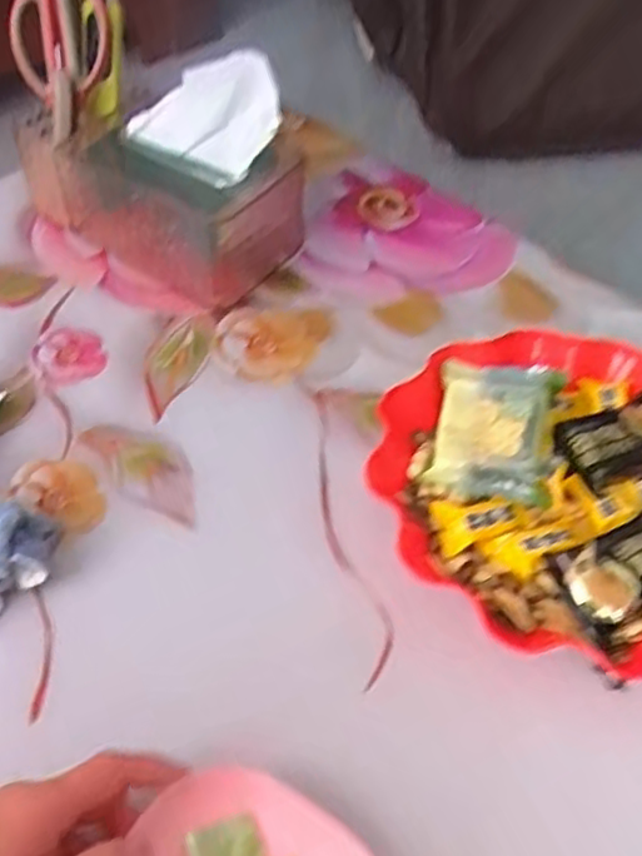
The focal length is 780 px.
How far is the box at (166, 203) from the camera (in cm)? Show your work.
Endpoints: (30, 198), (279, 107)
Real size ≈ 21.5 cm
Size in the image = √((279 - 30)² + (198 - 107)²) = 265 px
Distance = focal length · real size / size in the image = 780 · 21.5 / 265 = 63.3 cm
